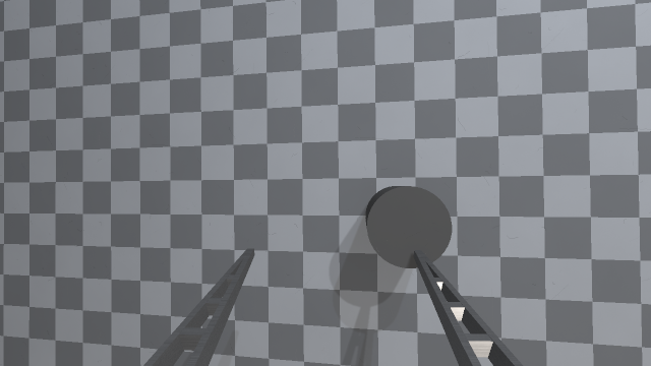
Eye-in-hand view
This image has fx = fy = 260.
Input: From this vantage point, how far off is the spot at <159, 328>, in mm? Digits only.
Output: 228
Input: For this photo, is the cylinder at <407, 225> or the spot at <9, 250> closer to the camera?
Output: cylinder at <407, 225>
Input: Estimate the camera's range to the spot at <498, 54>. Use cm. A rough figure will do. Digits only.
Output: 19
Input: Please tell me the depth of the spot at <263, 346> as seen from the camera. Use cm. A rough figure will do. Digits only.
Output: 21
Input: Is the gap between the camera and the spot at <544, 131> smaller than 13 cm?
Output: No
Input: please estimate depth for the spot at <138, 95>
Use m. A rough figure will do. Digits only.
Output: 0.23
